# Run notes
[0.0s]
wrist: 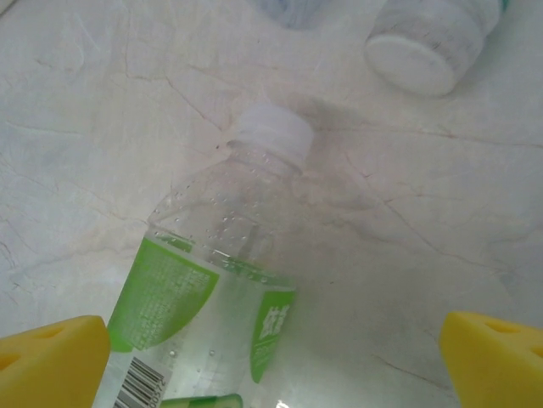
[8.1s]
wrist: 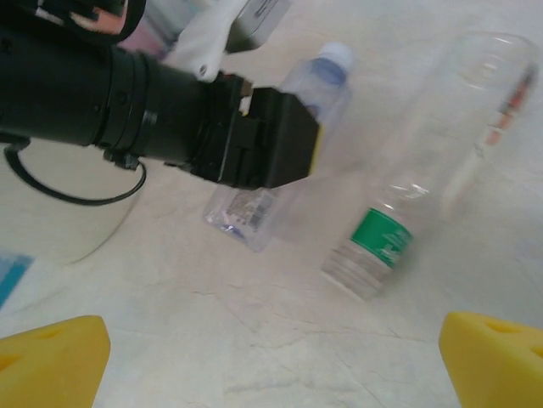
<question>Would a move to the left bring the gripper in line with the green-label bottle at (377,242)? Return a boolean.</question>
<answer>false</answer>
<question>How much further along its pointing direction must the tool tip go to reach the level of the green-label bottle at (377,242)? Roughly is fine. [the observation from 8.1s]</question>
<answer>12 centimetres</answer>
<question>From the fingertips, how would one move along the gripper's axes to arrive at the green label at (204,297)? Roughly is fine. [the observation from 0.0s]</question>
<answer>2 centimetres left, 0 centimetres up and 1 centimetre forward</answer>
